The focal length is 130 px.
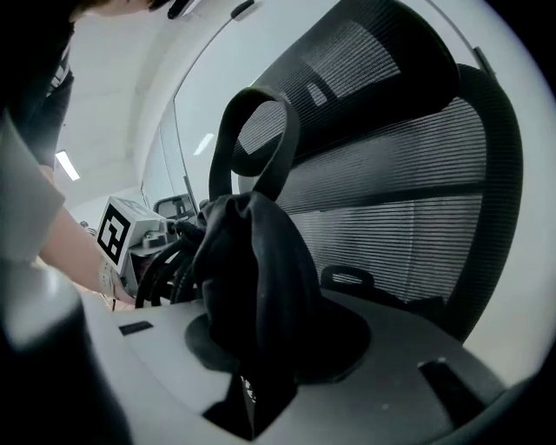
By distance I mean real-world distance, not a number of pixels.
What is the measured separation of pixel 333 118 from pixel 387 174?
0.101 m

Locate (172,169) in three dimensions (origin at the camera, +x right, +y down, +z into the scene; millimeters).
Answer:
(-1348, -659, 1316)

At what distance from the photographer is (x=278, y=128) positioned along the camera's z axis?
192mm

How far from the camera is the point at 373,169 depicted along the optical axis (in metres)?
0.146

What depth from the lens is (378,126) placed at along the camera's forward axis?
0.115m

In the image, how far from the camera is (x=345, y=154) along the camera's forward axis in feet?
0.524

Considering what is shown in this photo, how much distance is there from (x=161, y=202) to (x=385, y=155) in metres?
1.042

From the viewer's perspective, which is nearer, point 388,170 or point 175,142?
point 388,170

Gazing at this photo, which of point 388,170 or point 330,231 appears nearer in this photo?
point 388,170

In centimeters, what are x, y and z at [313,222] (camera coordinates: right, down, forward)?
(6.3, 0.0, 24.1)

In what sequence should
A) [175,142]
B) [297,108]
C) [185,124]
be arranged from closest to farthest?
[297,108] → [185,124] → [175,142]

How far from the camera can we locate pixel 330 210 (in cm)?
21.3

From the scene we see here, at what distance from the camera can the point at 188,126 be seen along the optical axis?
1.629 feet

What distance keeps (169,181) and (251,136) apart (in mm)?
1938

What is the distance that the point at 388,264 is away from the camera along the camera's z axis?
0.172 m

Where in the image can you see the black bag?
(253, 270)

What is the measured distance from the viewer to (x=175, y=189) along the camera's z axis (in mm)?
1430

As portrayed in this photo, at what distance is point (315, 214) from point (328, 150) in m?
0.109
